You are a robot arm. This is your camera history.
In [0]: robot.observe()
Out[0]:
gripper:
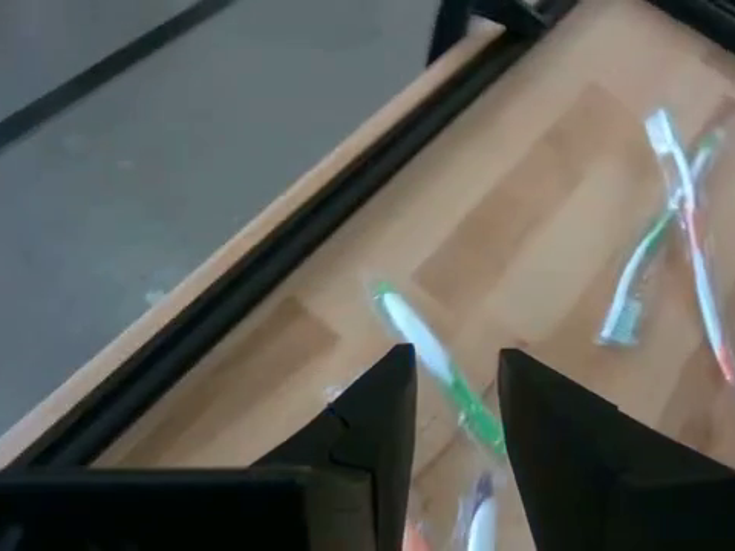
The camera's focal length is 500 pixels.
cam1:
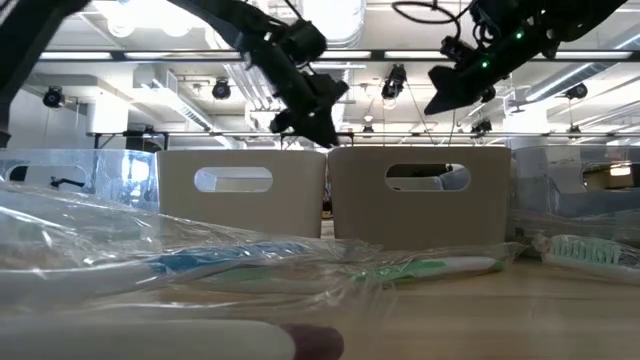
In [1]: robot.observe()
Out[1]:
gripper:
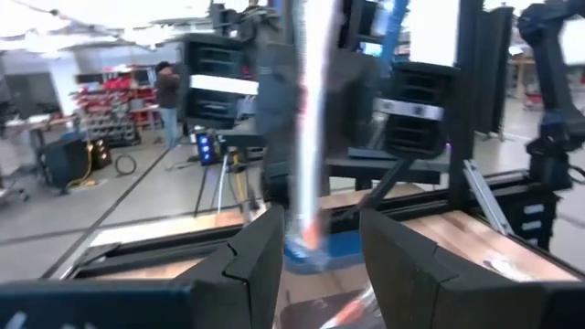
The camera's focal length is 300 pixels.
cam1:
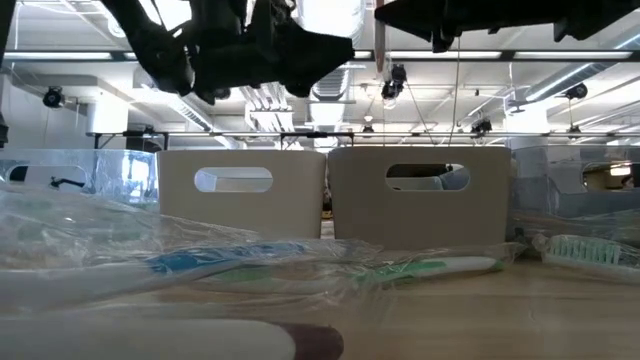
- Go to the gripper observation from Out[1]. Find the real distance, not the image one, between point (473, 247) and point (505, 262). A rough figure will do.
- Around 0.05m.
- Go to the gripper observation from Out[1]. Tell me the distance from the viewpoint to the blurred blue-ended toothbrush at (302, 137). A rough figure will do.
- Depth: 0.13m.
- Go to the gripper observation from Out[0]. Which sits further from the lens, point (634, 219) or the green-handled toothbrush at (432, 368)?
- Point (634, 219) is the more distant one.
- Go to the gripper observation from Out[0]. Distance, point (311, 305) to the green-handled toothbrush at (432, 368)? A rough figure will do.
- That's roughly 0.08m.
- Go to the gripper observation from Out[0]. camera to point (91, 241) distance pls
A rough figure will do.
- Around 1.24m.
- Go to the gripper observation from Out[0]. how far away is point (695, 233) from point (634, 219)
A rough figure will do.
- Around 0.04m, point to point.
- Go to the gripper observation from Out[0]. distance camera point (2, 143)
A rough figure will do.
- The camera is 1.34m from point (2, 143).
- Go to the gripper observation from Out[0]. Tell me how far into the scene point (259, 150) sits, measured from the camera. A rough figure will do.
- Roughly 1.35m from the viewpoint.
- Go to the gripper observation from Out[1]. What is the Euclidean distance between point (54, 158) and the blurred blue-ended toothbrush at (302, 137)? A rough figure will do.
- It's about 4.38m.
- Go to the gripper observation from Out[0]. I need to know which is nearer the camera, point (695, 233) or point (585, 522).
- Pretty sure it's point (585, 522).
